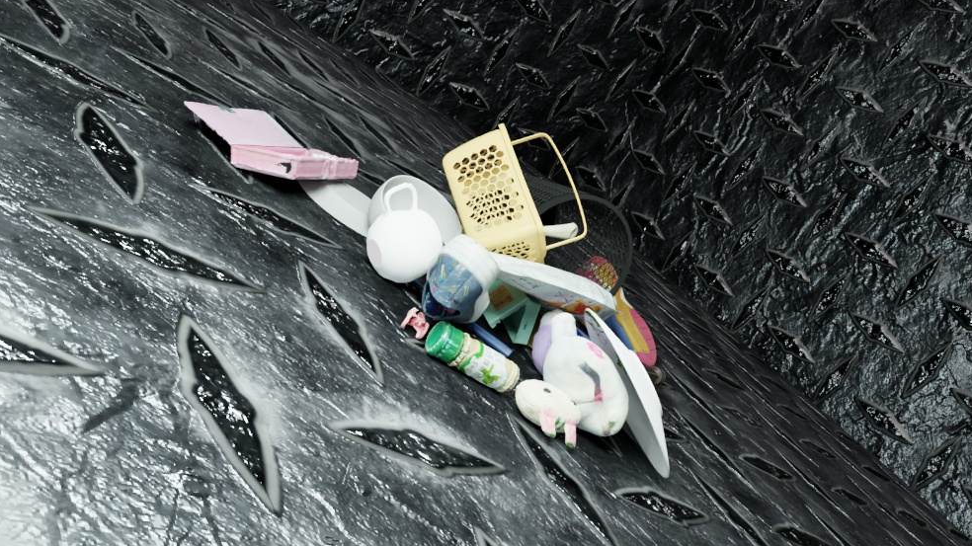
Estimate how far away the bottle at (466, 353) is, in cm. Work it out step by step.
Edges: (427, 332), (518, 382)
Actual span ≈ 11.4 cm
Apparent span = √((518 − 427)² + (382 − 332)²) = 104 px
Focal length ≈ 910 px
Distance from the camera = focal length × actual span / apparent span = 910 × 11.4 / 104 = 99.8 cm
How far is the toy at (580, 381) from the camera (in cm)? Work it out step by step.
Edges: (540, 320), (621, 429)
Actual span ≈ 16.8 cm
Apparent span = √((621 − 540)² + (429 − 320)²) = 136 px
Distance from the camera = focal length × actual span / apparent span = 910 × 16.8 / 136 = 112.4 cm
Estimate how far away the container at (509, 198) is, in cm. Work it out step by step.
Edges: (485, 133), (543, 262)
Actual span ≈ 20.0 cm
Apparent span = √((543 − 485)² + (262 − 133)²) = 141 px
Distance from the camera = focal length × actual span / apparent span = 910 × 20.0 / 141 = 129.1 cm
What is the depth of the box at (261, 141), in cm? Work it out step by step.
Edges: (185, 103), (356, 173)
Actual span ≈ 25.1 cm
Apparent span = √((356 − 185)² + (173 − 103)²) = 185 px
Distance from the camera = focal length × actual span / apparent span = 910 × 25.1 / 185 = 123.5 cm
